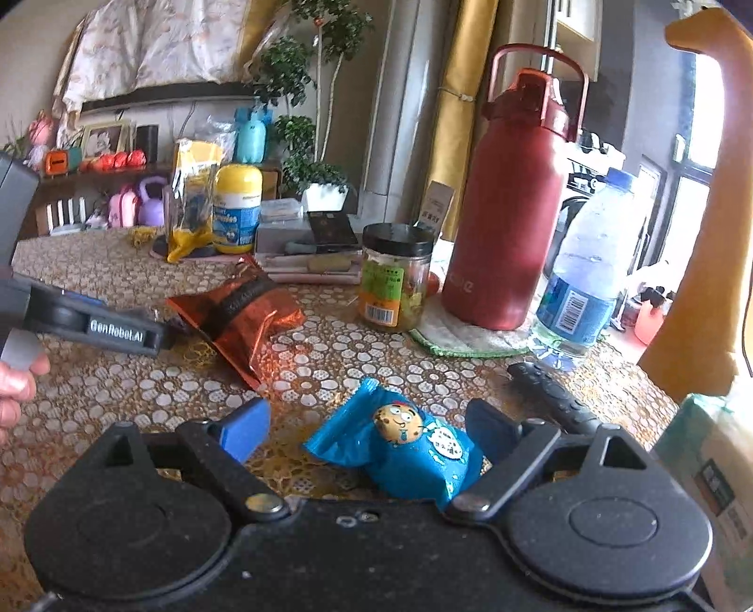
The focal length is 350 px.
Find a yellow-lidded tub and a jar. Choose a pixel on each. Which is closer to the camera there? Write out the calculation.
Yellow-lidded tub: pixel (236, 181), depth: about 36.6 cm
Jar: pixel (396, 249), depth: about 27.7 cm
Comparison: 27.7 < 36.6
Closer to the camera: jar
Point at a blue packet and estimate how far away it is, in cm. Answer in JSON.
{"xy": [409, 451], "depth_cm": 15.4}
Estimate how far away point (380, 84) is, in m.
1.278
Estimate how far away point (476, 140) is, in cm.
126.2
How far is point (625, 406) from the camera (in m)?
0.253
